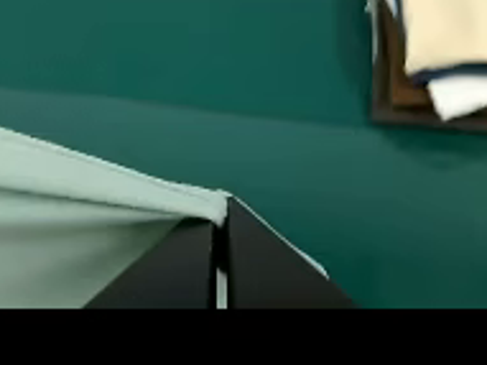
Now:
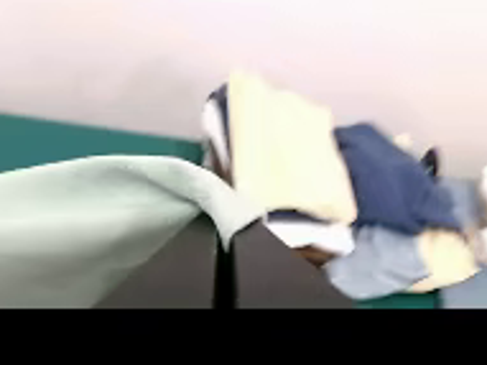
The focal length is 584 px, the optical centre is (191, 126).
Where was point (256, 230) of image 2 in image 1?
on the gripper
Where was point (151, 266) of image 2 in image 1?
on the gripper
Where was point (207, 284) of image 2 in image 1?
on the gripper
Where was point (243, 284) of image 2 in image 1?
on the gripper
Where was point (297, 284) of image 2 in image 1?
on the gripper
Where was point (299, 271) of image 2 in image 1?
on the gripper
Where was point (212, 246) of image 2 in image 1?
on the gripper
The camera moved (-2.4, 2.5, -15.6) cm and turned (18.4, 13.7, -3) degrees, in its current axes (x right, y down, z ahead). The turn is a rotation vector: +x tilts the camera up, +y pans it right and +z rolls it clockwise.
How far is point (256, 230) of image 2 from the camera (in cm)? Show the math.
In image 1: it moves with the camera, so can't triangulate
Estimated depth ≈ 14.2 cm
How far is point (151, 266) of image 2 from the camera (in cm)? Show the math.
In image 1: it moves with the camera, so can't triangulate
Estimated depth ≈ 12.0 cm
